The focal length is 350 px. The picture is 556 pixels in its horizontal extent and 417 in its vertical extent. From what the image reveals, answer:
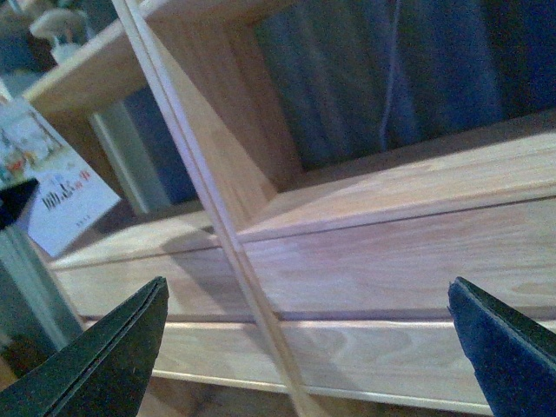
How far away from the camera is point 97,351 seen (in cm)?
6.9

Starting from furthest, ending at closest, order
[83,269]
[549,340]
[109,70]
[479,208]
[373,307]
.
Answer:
1. [83,269]
2. [109,70]
3. [373,307]
4. [479,208]
5. [549,340]

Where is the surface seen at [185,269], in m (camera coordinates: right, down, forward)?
(-0.163, 0.101, 0.612)

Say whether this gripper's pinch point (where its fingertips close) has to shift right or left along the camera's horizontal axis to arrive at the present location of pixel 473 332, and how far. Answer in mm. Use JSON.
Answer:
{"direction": "right", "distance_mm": 43}

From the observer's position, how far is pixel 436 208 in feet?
1.275

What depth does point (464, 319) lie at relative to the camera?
0.093m

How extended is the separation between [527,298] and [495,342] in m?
0.386

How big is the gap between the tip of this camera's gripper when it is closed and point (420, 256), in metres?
0.359

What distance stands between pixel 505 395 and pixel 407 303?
1.305 ft

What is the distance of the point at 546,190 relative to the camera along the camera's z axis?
13.24 inches

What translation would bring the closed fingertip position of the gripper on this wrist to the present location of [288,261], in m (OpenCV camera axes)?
(0.008, 0.049, 0.408)

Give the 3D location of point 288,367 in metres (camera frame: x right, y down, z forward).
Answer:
(0.019, 0.270, 0.602)

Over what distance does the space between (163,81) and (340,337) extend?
0.447m

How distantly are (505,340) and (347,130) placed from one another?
0.763m

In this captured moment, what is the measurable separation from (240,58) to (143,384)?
0.625 metres

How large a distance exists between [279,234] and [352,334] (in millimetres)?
186

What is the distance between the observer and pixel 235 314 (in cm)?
60.6

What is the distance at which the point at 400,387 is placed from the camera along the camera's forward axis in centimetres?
51.8

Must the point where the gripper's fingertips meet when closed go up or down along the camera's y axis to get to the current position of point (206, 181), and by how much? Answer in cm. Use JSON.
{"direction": "up", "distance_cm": 6.8}

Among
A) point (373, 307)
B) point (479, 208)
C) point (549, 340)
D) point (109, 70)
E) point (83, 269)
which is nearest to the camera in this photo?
point (549, 340)

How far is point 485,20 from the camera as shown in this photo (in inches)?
24.42

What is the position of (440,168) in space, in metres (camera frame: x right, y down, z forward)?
(0.235, -0.064, 0.496)

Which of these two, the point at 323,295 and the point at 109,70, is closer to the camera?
the point at 323,295

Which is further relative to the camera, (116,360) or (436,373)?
(436,373)

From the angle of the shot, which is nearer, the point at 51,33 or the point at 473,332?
the point at 473,332

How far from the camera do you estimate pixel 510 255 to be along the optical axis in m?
0.374

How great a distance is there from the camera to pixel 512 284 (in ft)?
1.264
